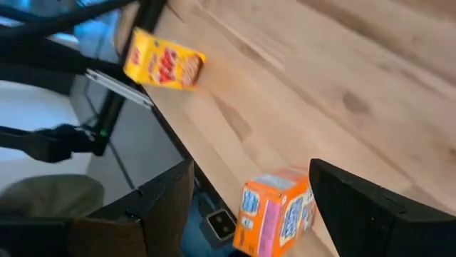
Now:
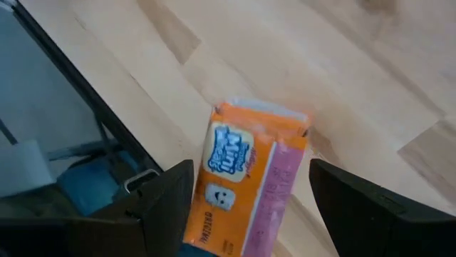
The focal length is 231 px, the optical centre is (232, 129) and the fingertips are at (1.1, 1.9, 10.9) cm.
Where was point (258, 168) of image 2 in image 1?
[262, 211]
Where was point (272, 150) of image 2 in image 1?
[267, 203]
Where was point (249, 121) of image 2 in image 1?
[259, 188]
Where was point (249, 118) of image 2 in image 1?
[259, 186]
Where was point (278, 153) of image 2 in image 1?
[269, 204]
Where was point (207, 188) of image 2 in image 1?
[243, 217]
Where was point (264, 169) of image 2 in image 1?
[264, 211]
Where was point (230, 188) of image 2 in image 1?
[252, 217]
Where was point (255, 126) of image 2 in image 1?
[261, 190]
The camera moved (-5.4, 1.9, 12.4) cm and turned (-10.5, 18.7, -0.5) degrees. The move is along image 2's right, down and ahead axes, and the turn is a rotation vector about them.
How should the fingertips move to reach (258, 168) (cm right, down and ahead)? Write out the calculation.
Same point in image 1: (262, 211)
Lens distortion: small
With the camera's turn undone = (262, 211) rotated by (10.5, -18.7, 0.5) degrees = (185, 166)
Parallax in x = 185 - 258 = -73 px
Pixels from centre = 185 - 232 = -47 px
Depth = (focal length × move right - pixels from centre × move ahead) / parallax = (231 × (-5.4) - (-47) × 12.4) / (-73) = (-1247.4 - (-582.8)) / (-73) = -664.6 / (-73) = 9.1 cm
Right of the camera = (x - centre x) × depth / focal length = (258 - 232) × 9.1 / 231 = 1.0 cm
Down from the camera = (y - centre y) × depth / focal length = (168 - 129) × 9.1 / 231 = 1.5 cm
From the fingertips = (right, down, depth) - fingertips = (1.0, 1.5, 9.1) - (1.1, 1.9, 10.9) = (-0.1, -0.4, -1.8) cm
If I closed now, would that point be between the fingertips? yes
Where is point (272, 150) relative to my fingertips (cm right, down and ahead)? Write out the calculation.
Same point in image 1: (267, 203)
Lens distortion: small
With the camera's turn undone = (267, 203) rotated by (10.5, -18.7, 0.5) degrees = (190, 158)
Parallax in x = 190 - 272 = -82 px
Pixels from centre = 190 - 232 = -42 px
Depth = (focal length × move right - pixels from centre × move ahead) / parallax = (231 × (-5.4) - (-42) × 12.4) / (-82) = (-1247.4 - (-520.8)) / (-82) = -726.6 / (-82) = 8.9 cm
Right of the camera = (x - centre x) × depth / focal length = (272 - 232) × 8.9 / 231 = 1.5 cm
Down from the camera = (y - centre y) × depth / focal length = (150 - 129) × 8.9 / 231 = 0.8 cm
From the fingertips = (right, down, depth) - fingertips = (1.5, 0.8, 8.9) - (1.1, 1.9, 10.9) = (0.4, -1.1, -2.0) cm
If I closed now, would that point be between the fingertips? maybe
